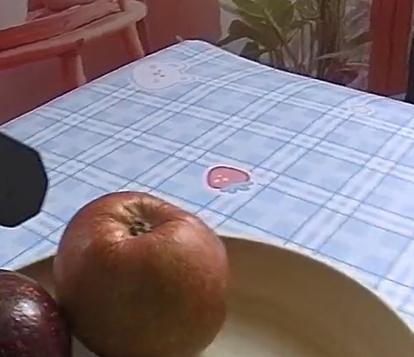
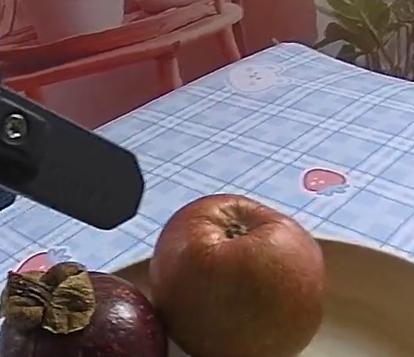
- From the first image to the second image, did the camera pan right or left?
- Left.
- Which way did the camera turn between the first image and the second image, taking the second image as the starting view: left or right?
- Right.
